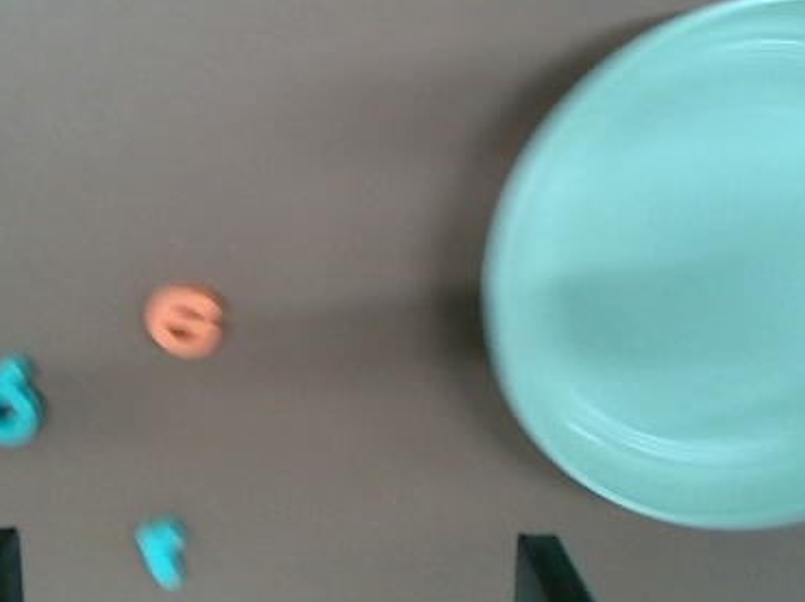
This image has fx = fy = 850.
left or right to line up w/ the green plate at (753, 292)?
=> Right.
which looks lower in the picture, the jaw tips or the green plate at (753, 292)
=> The jaw tips.
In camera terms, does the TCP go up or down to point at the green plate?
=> Up.
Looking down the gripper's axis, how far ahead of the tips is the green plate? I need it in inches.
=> Approx. 6.1 inches.
